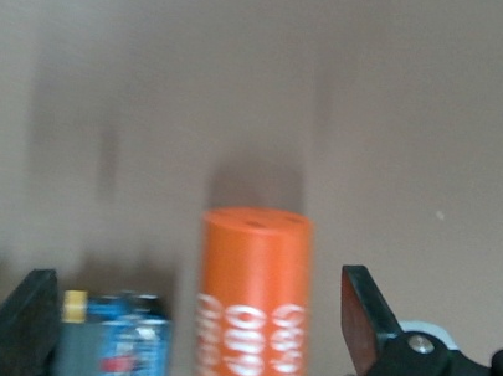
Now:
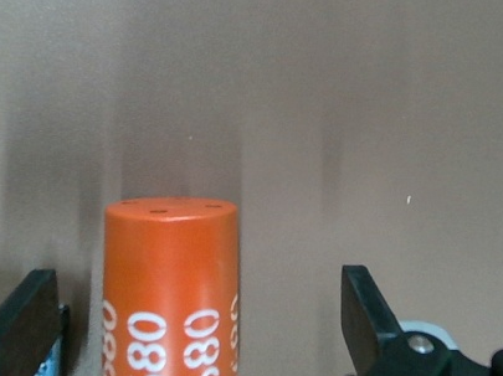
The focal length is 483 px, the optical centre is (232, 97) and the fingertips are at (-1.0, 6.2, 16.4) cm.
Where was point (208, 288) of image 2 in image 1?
[292, 287]
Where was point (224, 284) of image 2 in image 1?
[304, 285]
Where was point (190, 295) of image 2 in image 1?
[279, 293]
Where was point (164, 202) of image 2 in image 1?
[252, 214]
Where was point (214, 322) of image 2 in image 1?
[295, 314]
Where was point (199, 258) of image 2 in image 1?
[285, 263]
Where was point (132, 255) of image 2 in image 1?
[230, 257]
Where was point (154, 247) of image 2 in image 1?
[251, 253]
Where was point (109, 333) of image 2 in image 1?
[212, 321]
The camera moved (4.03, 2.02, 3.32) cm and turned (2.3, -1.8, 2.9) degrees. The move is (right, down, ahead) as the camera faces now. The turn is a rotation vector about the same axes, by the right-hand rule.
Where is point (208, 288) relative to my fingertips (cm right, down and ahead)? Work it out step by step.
In image 1: (292, 287)
Lens distortion: small
Without the rotation = (292, 287) rotated by (-2.3, 1.8, -2.9) degrees = (319, 307)
Shift in x = 319 - 208 = 111 px
Pixels from centre = 319 - 232 = 87 px
Depth = (focal length * move right - pixels from centre * move ahead) / shift = (483 * 4.03 - 87 * 3.32) / 111 = (1946.49 - 288.84) / 111 = 1657.65 / 111 = 14.9 cm
Right of the camera = (x - centre x) * depth / focal length = (208 - 232) * 14.9 / 483 = -0.7 cm
Down from the camera = (y - centre y) * depth / focal length = (288 - 97) * 14.9 / 483 = 5.9 cm
From the fingertips = (right, down, depth) - fingertips = (-0.7, 5.9, 14.9) - (-1.0, 6.2, 16.4) = (0.3, -0.3, -1.5) cm
Is that point where the fingertips would close? yes
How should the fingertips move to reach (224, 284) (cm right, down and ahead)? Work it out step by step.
In image 1: (304, 285)
Lens distortion: small
Without the rotation = (304, 285) rotated by (-2.3, 1.8, -2.9) degrees = (331, 304)
Shift in x = 331 - 224 = 107 px
Pixels from centre = 331 - 232 = 99 px
Depth = (focal length * move right - pixels from centre * move ahead) / shift = (483 * 4.03 - 99 * 3.32) / 107 = (1946.49 - 328.68) / 107 = 1617.81 / 107 = 15.1 cm
Right of the camera = (x - centre x) * depth / focal length = (224 - 232) * 15.1 / 483 = -0.3 cm
Down from the camera = (y - centre y) * depth / focal length = (284 - 97) * 15.1 / 483 = 5.8 cm
From the fingertips = (right, down, depth) - fingertips = (-0.3, 5.8, 15.1) - (-1.0, 6.2, 16.4) = (0.7, -0.4, -1.3) cm
Is that point where the fingertips would close? yes
